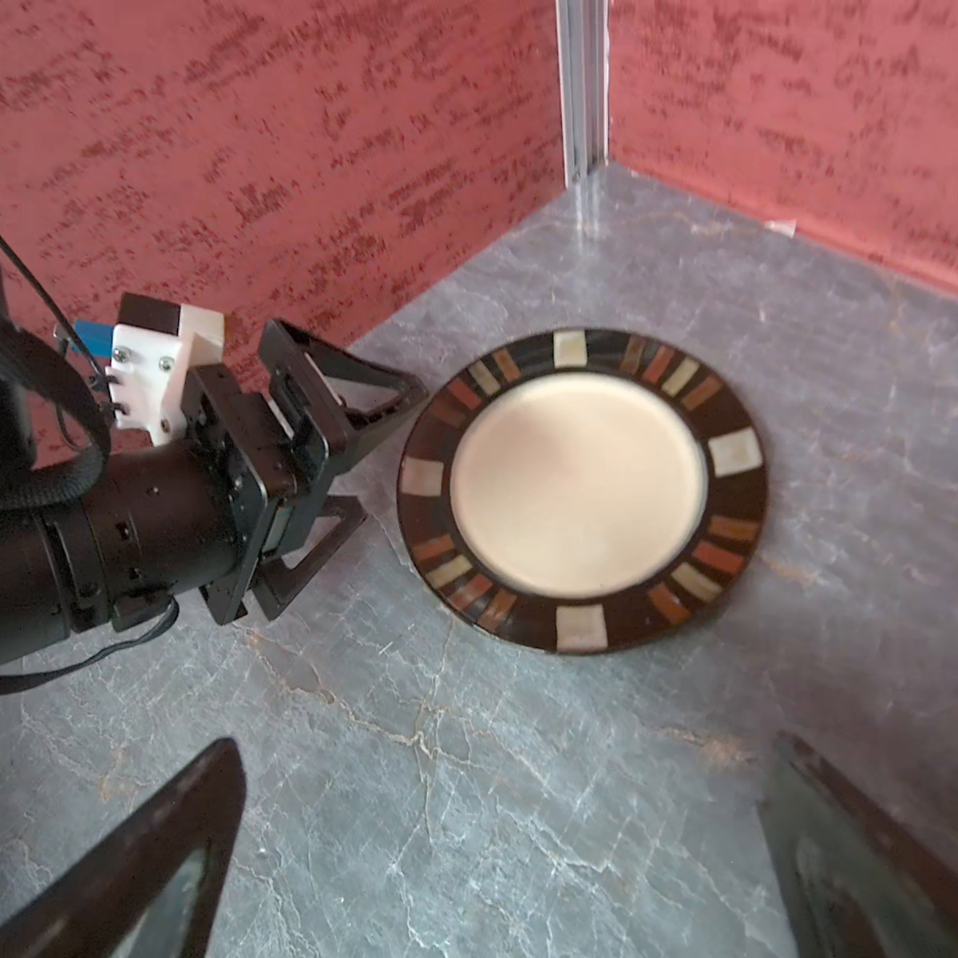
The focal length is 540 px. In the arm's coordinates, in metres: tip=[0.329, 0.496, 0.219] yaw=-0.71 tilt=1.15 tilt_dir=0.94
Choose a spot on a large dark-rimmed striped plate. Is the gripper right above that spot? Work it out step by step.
Large dark-rimmed striped plate: pixel (580, 490)
Going straight down, the gripper lands at: (562, 868)
Offset right in the image ≈ 0.029 m
Offset up in the image ≈ 0.179 m
Image right, in the arm's axes = (cos(yaw), sin(yaw)) = (cos(-0.71), sin(-0.71)) = (0.758, -0.652)
Image up, in the arm's axes = (-sin(yaw), cos(yaw)) = (0.652, 0.758)
Move = offset right × image right + offset up × image up = 0.029 × (0.758, -0.652) + 0.179 × (0.652, 0.758) = (0.139, 0.117) m
New position = tip + move = (0.329, 0.496) + (0.139, 0.117) = (0.468, 0.613) m
Distance to move = √(0.139² + 0.117²) = 0.182 m
Lined up (within 0.02 m)? 0.182 ≥ 0.02, so no
